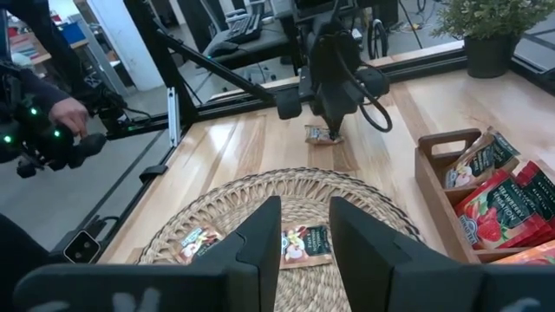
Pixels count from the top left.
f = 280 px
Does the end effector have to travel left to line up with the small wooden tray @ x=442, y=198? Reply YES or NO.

NO

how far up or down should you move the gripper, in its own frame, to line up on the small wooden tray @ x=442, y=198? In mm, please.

Down: 89 mm.

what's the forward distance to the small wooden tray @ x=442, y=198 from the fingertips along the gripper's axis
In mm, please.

About 165 mm.

